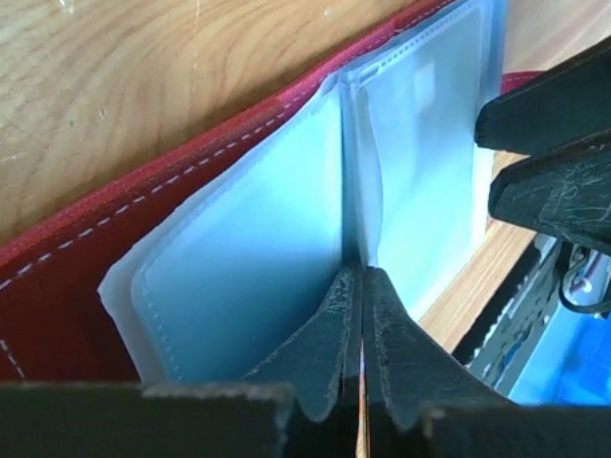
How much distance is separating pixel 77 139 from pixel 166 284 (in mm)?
27

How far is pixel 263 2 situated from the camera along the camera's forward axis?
0.098m

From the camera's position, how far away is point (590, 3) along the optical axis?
0.845 ft

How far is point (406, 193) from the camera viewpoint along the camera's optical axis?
0.153m

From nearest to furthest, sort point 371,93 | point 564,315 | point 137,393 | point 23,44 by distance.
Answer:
point 137,393
point 23,44
point 371,93
point 564,315

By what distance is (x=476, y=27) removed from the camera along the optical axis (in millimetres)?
153

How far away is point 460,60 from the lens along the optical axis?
0.151 meters

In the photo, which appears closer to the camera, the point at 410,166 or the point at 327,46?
the point at 327,46

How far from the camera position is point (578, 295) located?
0.518 meters

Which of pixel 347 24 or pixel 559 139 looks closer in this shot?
pixel 347 24

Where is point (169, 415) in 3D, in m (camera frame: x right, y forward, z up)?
(-0.008, 0.034, -0.011)

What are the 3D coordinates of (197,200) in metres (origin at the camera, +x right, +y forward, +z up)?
(-0.017, 0.098, 0.005)

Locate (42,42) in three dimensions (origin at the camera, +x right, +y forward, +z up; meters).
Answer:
(-0.032, 0.073, 0.023)

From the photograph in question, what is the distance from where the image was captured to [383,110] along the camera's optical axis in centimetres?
13.1

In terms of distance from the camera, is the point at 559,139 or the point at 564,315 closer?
the point at 559,139

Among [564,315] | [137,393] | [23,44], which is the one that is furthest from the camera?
[564,315]

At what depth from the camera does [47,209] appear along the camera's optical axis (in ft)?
0.268

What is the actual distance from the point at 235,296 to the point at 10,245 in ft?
0.135

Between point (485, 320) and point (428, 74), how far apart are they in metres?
0.212

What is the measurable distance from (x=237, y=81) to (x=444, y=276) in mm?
123

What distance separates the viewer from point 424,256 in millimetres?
177

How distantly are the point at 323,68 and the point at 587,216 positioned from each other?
0.244ft
